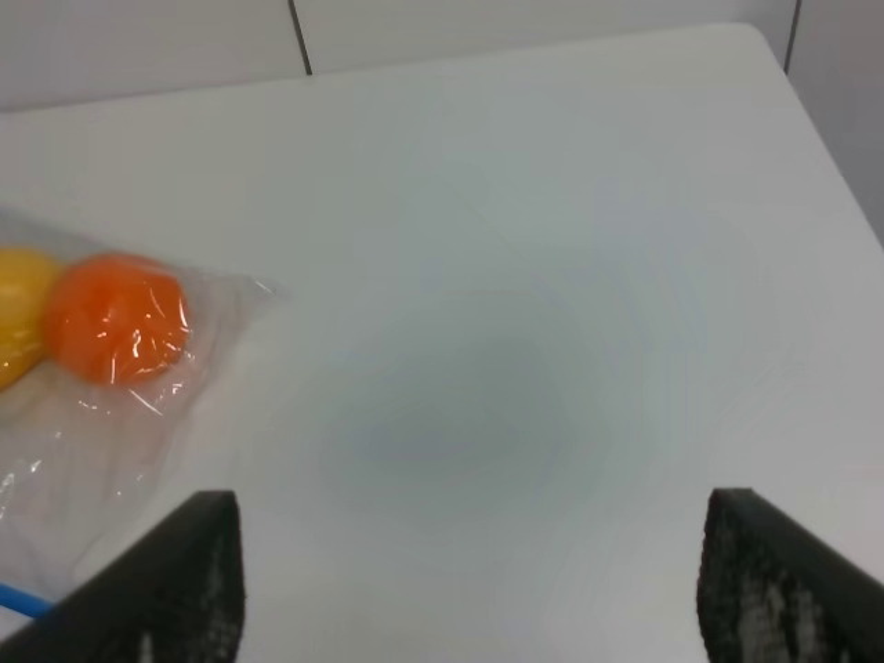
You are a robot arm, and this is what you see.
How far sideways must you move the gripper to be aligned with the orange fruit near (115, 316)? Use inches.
7.5 in to the left to line up with the orange fruit near (115, 316).

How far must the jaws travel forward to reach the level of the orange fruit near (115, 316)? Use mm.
Around 352 mm forward.

